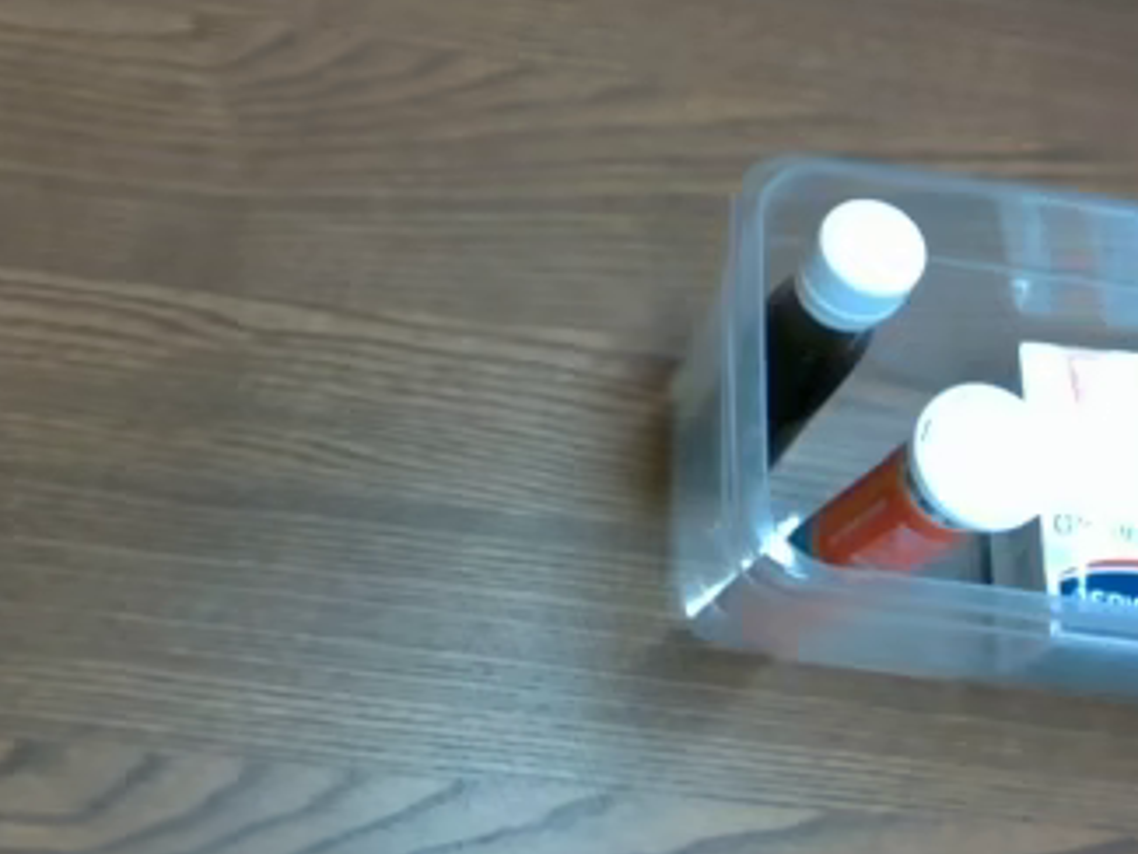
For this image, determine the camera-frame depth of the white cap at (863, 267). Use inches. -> 11.7 in
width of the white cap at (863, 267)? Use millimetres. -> 27 mm
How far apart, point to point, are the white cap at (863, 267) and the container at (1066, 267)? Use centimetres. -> 10.7 cm
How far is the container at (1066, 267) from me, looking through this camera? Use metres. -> 0.359 m
